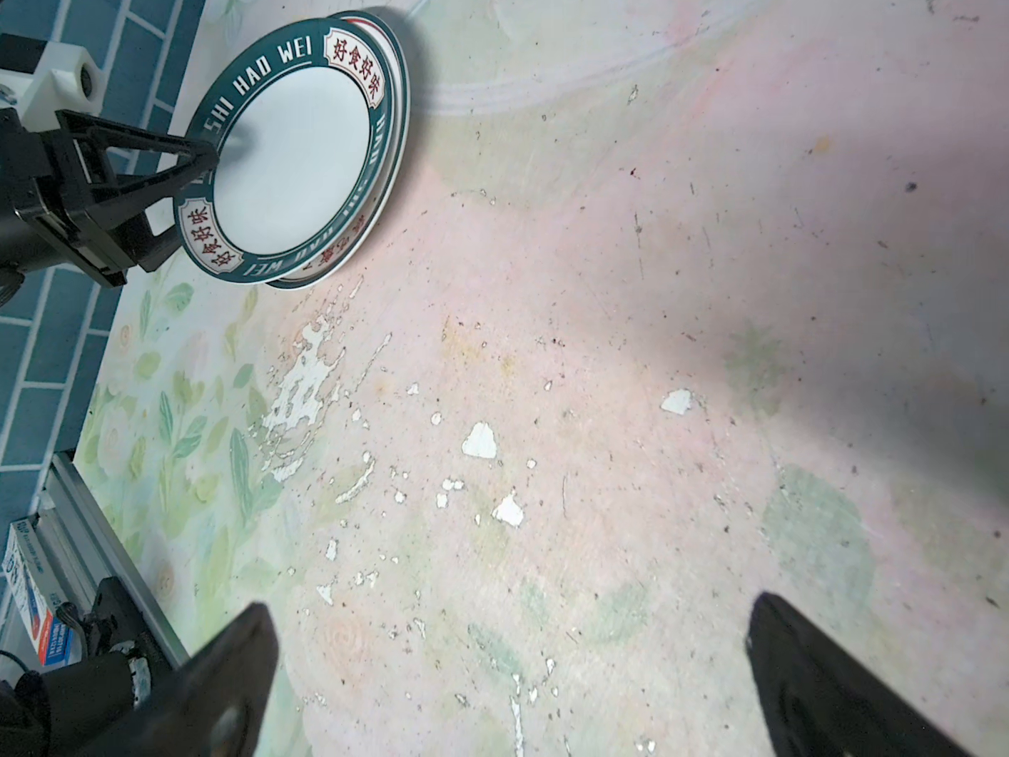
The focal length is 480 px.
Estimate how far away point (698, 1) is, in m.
0.216
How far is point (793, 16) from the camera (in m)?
0.195
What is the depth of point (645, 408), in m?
0.207
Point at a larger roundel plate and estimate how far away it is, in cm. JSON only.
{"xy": [292, 113], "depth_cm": 35.3}
